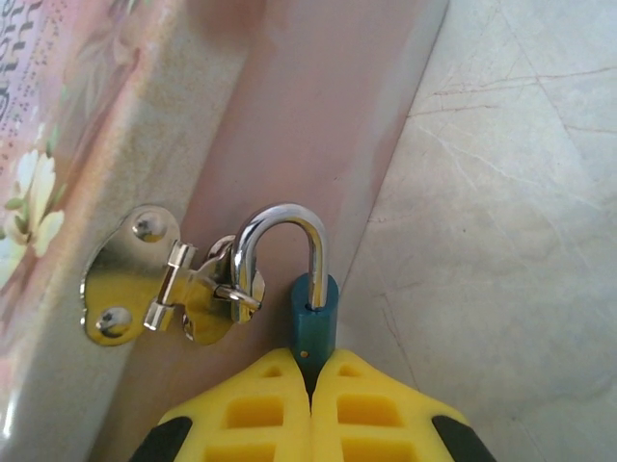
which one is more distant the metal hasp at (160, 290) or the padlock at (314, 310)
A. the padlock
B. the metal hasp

A

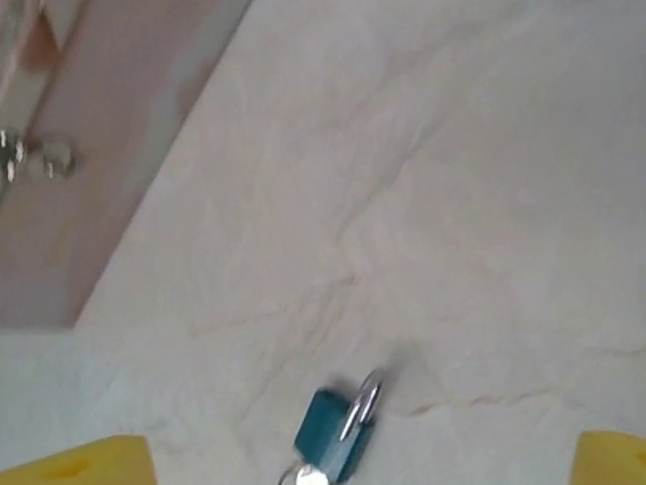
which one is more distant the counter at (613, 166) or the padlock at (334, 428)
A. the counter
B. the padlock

B

